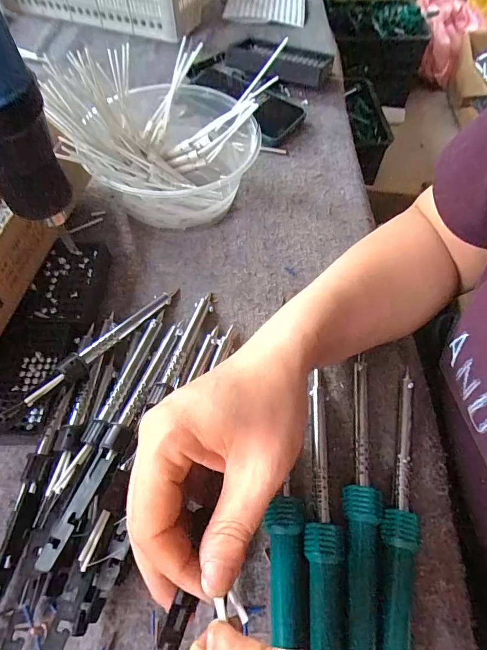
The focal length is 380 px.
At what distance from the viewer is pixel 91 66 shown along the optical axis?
36.0 centimetres

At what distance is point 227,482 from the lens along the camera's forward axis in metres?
0.182

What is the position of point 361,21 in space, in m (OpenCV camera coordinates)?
(0.420, -1.076, 1.338)

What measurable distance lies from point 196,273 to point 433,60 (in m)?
1.600

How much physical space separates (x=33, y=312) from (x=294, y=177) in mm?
311

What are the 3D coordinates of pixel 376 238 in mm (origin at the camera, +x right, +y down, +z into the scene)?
(112, -73, 318)

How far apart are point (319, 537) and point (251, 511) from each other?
0.087 meters

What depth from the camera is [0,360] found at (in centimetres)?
29.5

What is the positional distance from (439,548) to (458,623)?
40 millimetres

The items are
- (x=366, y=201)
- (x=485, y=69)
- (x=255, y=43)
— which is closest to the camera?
(x=366, y=201)

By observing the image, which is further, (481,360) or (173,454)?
(481,360)

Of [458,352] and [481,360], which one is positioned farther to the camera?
[458,352]

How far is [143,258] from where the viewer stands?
0.370 metres

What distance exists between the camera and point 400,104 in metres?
1.399

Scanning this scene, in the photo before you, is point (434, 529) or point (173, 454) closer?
point (173, 454)

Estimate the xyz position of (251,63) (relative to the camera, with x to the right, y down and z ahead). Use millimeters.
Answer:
(12, -359, 518)

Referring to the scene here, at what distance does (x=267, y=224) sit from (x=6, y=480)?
317 millimetres

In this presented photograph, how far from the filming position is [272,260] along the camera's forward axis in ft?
1.229

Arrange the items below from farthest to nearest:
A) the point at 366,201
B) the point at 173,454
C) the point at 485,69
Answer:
the point at 485,69 > the point at 366,201 > the point at 173,454

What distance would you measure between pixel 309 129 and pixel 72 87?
280mm

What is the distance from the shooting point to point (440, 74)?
1.478 m

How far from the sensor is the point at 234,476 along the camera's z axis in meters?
0.180

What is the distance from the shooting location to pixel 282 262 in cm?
37.3
